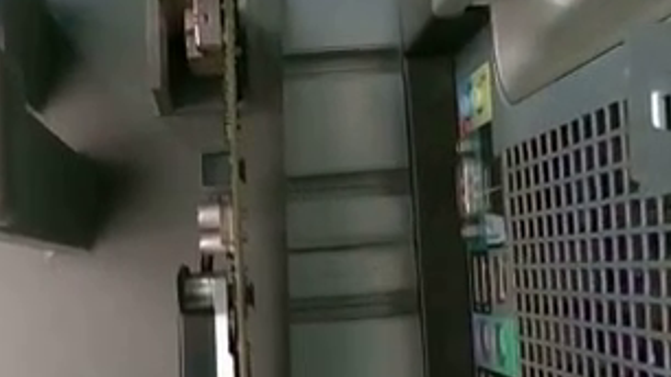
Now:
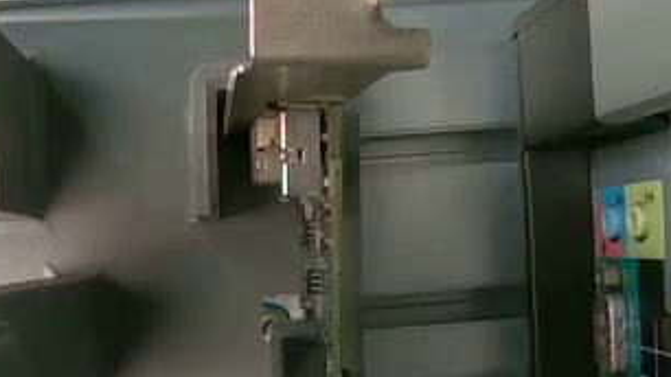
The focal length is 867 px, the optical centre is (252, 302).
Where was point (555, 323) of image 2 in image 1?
[429, 187]
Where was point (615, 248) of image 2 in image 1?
[468, 126]
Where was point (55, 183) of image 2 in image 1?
[51, 85]
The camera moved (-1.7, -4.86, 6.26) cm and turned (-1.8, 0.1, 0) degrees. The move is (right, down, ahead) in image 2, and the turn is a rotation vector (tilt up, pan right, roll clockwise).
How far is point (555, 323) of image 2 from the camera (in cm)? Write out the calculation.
Match in image 1: (429, 187)
Lens distortion: small
Without the rotation = (429, 187) rotated by (1.8, -0.1, 0) degrees = (428, 159)
Shift in y = 159 - 323 = -164 px
Pixels from centre = 159 - 302 = -143 px
Depth = (focal length · move down - pixels from centre · move ahead) / shift = (867 · (-4.86) - (-143) · 6.26) / (-164) = (-4213.62 - (-895.18)) / (-164) = -3318.44 / (-164) = 20.2 cm
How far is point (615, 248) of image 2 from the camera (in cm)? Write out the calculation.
Match in image 1: (468, 126)
Lens distortion: small
Without the rotation = (468, 126) rotated by (1.8, -0.1, 0) degrees = (468, 98)
Shift in y = 98 - 248 = -150 px
Pixels from centre = 98 - 302 = -204 px
Depth = (focal length · move down - pixels from centre · move ahead) / shift = (867 · (-4.86) - (-204) · 6.26) / (-150) = (-4213.62 - (-1277.04)) / (-150) = -2936.58 / (-150) = 19.6 cm
